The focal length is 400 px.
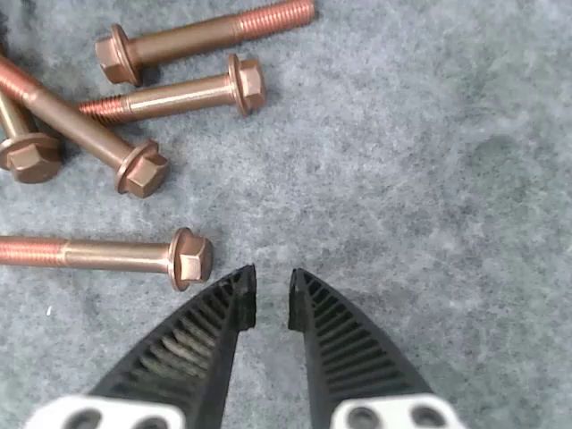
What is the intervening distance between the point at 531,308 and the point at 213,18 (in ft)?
0.506

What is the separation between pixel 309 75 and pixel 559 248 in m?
0.107

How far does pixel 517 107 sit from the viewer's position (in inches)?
5.72

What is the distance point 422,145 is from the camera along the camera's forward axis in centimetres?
14.5

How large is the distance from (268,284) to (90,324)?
0.063 m

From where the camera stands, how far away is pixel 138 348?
9.0 cm

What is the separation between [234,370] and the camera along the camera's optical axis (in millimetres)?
136

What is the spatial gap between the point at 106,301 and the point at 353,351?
3.62 inches

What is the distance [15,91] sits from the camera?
0.436 feet

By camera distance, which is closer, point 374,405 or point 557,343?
point 374,405

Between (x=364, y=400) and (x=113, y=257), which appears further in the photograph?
(x=113, y=257)

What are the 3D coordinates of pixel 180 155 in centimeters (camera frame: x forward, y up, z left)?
(14.6, 2.2, 4.2)

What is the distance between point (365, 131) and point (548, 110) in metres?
0.066

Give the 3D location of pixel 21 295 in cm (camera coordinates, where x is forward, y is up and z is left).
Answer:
(14.1, -2.8, 9.6)

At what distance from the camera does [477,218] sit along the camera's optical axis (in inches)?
5.55

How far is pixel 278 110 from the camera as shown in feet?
0.485

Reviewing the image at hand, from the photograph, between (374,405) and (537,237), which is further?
(537,237)

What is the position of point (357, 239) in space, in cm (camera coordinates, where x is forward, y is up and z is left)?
(14.1, -0.8, -2.2)

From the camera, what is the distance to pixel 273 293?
0.457 feet

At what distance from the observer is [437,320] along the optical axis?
0.137 m

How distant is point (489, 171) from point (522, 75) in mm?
38
